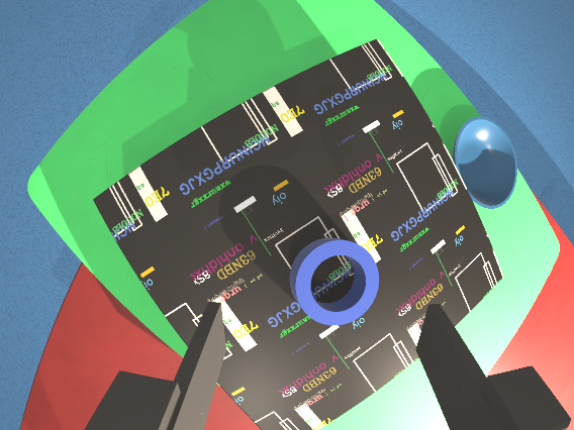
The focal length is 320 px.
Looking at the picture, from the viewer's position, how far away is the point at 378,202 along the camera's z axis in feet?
0.628

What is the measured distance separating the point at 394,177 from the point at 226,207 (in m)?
0.106

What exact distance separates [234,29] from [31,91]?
1195 millimetres

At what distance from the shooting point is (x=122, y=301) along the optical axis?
0.738 ft

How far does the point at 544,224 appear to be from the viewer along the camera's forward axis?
0.975 feet

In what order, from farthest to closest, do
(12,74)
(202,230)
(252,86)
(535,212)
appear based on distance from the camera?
(12,74), (535,212), (252,86), (202,230)

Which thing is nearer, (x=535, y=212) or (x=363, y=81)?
(x=363, y=81)

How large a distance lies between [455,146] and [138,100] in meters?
0.271

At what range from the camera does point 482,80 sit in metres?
1.192

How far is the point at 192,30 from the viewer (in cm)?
23.3

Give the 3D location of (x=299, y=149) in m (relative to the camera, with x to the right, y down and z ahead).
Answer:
(0.007, -0.038, 0.183)

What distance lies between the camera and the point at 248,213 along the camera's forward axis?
0.586ft

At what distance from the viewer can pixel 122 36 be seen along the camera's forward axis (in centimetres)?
94.4

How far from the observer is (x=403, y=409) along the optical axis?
0.870 ft

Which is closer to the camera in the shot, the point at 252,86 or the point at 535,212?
the point at 252,86

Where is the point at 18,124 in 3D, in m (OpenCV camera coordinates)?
(-1.043, -0.343, 0.876)

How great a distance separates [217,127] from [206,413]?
0.488ft
